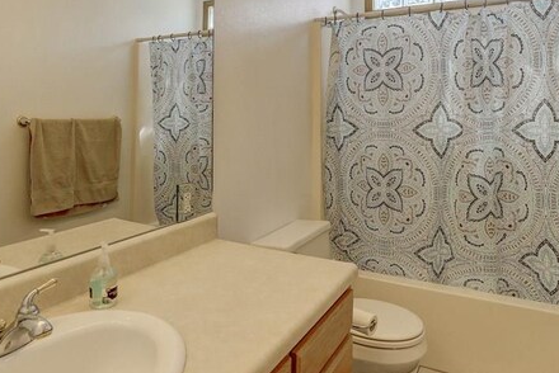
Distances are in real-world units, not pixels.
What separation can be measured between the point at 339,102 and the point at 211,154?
966mm

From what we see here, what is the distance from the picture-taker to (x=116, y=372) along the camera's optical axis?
85 centimetres

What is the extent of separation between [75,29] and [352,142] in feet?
4.95

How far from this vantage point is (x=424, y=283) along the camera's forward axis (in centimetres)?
214

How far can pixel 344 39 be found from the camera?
7.21 ft

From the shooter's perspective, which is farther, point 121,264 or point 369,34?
point 369,34

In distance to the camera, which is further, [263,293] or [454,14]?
[454,14]

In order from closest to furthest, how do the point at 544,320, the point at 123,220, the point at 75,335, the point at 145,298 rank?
the point at 75,335 < the point at 145,298 < the point at 123,220 < the point at 544,320

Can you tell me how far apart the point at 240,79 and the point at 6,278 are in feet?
3.59

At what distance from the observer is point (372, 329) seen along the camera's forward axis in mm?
1523

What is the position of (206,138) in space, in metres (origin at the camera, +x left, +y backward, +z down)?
(0.28, -1.54, -0.18)

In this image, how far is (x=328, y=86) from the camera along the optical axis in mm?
2256

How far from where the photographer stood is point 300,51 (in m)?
2.20

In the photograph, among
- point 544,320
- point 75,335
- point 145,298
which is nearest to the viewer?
point 75,335

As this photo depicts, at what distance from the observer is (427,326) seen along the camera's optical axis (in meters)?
2.10

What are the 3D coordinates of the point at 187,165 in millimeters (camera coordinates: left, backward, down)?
(346, -1501, -81)

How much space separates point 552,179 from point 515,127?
275mm

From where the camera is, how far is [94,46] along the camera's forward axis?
111 centimetres

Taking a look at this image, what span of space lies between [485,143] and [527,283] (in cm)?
67

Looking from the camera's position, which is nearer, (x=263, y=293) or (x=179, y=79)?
(x=263, y=293)

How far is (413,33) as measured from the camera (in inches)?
79.7

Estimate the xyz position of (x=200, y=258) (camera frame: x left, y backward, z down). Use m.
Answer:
(0.27, -1.36, 0.24)

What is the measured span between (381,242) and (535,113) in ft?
3.10
